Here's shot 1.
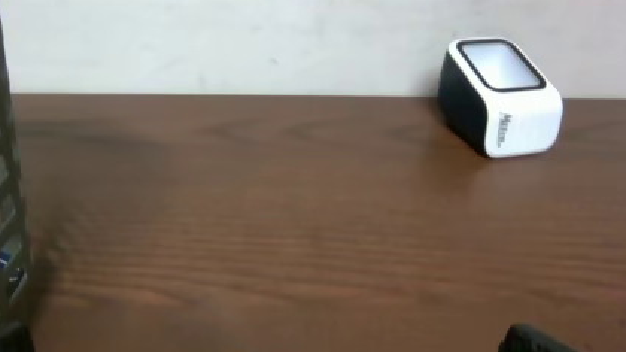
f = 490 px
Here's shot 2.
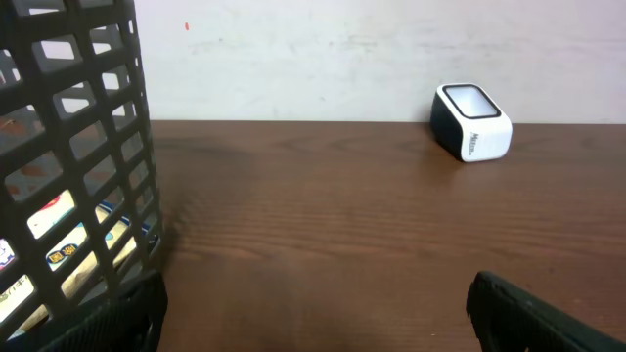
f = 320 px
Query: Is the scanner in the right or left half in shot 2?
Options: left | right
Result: right
